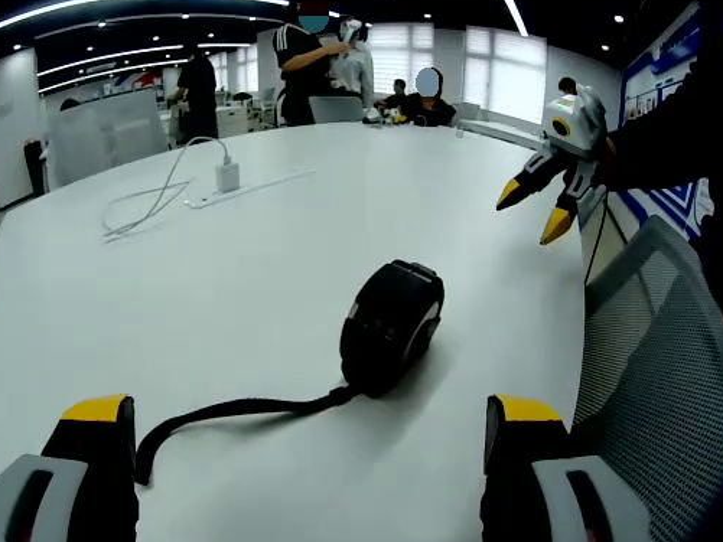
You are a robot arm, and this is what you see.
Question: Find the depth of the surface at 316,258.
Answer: roughly 14.4 inches

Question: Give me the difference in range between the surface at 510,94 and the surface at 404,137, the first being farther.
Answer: roughly 120.0 inches

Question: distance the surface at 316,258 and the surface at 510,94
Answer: roughly 223.6 inches

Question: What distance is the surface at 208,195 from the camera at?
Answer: roughly 20.3 inches

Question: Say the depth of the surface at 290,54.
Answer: roughly 52.2 inches

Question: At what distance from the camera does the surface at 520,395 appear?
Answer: roughly 8.8 inches

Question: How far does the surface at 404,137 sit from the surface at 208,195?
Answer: roughly 38.2 inches

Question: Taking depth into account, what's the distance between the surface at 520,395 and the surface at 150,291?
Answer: roughly 15.1 inches

